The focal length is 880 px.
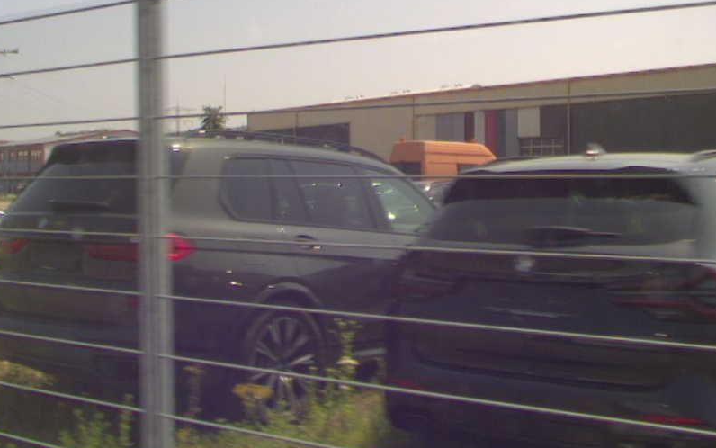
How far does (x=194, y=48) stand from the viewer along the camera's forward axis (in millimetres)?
2852

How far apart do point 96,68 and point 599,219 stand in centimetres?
193

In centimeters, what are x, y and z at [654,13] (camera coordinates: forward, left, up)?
(215, -73, 50)

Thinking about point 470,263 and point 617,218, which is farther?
point 470,263

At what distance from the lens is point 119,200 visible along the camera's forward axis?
10.2 feet

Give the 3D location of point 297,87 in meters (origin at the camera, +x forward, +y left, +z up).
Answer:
(2.67, 0.19, 0.40)

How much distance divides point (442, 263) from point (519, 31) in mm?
627

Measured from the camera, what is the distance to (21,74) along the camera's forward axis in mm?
3382

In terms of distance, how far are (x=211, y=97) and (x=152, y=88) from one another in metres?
0.32

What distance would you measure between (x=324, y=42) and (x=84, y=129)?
1.01 metres

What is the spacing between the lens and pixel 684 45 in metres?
2.11

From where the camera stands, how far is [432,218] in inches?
97.0

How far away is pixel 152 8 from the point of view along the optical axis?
3010mm

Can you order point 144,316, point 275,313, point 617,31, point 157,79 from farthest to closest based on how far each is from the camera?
point 275,313 > point 144,316 > point 157,79 > point 617,31

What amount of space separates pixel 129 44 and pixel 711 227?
1997 mm

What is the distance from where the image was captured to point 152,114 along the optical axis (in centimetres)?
302

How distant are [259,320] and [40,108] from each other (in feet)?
7.39

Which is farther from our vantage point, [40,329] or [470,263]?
[40,329]

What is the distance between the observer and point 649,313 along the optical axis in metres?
3.61

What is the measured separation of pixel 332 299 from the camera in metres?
5.98

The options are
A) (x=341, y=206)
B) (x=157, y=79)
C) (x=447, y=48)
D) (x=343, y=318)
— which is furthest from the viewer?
(x=343, y=318)

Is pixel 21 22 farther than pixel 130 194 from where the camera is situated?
Yes

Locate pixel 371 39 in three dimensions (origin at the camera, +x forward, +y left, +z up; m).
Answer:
(2.55, -0.04, 0.52)
